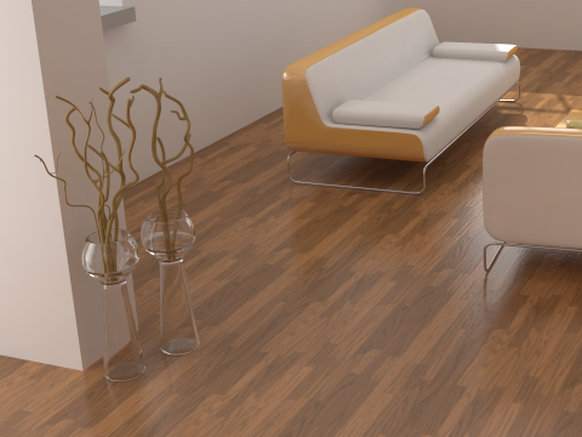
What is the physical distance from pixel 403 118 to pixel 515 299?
1.53 meters

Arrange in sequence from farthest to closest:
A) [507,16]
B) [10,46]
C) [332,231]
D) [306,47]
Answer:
[507,16]
[306,47]
[332,231]
[10,46]

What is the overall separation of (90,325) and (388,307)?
1.19 m

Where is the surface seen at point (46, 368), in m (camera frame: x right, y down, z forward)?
(-0.91, 0.56, 4.20)

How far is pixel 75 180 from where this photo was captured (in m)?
3.99

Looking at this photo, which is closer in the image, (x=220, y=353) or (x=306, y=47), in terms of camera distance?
(x=220, y=353)

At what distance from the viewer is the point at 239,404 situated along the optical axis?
12.5 ft

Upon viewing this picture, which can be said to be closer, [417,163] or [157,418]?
[157,418]

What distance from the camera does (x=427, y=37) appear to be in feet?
23.9

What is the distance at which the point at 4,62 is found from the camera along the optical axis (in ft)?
12.5

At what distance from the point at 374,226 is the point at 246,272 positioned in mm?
765

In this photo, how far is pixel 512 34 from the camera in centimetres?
903

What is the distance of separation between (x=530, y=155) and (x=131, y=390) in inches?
72.0

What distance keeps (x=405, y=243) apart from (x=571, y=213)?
940mm

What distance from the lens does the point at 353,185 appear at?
594 centimetres

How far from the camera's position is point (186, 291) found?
4167 millimetres

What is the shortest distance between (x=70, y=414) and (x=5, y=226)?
743mm

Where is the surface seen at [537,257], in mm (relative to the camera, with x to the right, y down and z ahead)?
(1118, 181, 4814)

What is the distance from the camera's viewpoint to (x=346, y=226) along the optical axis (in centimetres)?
536

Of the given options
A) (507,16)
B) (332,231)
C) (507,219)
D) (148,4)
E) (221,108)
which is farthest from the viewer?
(507,16)

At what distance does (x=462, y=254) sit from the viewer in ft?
16.1

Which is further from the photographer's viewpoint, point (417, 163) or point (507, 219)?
point (417, 163)

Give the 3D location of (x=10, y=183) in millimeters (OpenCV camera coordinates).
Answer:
(-1005, -128, 4003)
